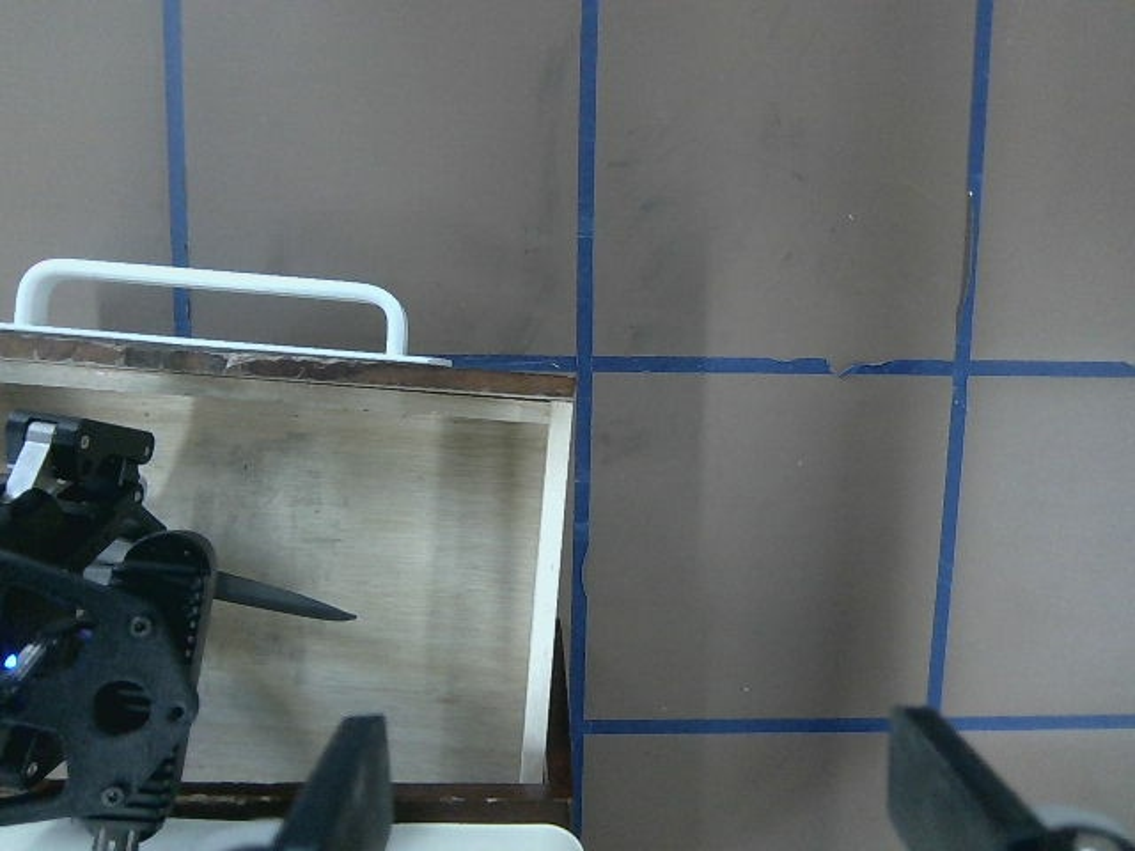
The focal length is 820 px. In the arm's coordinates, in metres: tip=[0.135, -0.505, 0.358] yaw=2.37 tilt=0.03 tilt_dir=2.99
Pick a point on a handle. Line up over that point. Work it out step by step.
Handle: at (45, 275)
Spot straight below the gripper: (579, 474)
Error right in the picture ≈ -0.233 m
Error up in the picture ≈ 0.111 m
Picture right, in the arm's axes = (cos(yaw), sin(yaw)) = (cos(2.37), sin(2.37)) = (-0.717, 0.697)
Picture up, in the arm's axes = (-sin(yaw), cos(yaw)) = (-0.697, -0.717)
Move = error right · picture right + error up · picture up = -0.233 · (-0.717, 0.697) + 0.111 · (-0.697, -0.717) = (0.090, -0.242) m
New position = tip + move = (0.135, -0.505) + (0.090, -0.242) = (0.225, -0.747) m
Distance to move = √(0.090² + (-0.242)²) = 0.258 m
Already lined up (within 0.02 m)? 0.258 ≥ 0.02, so no
